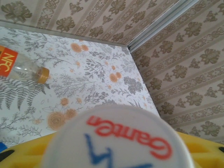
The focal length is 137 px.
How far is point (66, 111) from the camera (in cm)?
36.0
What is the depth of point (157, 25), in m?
0.675
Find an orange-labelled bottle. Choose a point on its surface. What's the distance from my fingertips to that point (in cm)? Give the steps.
Where the fingertips would meet: pixel (115, 134), depth ≈ 9.4 cm
Orange-labelled bottle: pixel (14, 65), depth ≈ 26.5 cm
Ahead = object depth − fingertip depth = 26.5 − 9.4 = 17.1 cm
Right of the fingertips ≈ -19.7 cm
Down from the fingertips ≈ -7.2 cm
Straight-line distance = √(ahead² + right² + down²) = √(17.1² + (-19.7)² + (-7.2)²) = 27.1 cm
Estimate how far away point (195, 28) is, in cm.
58.7
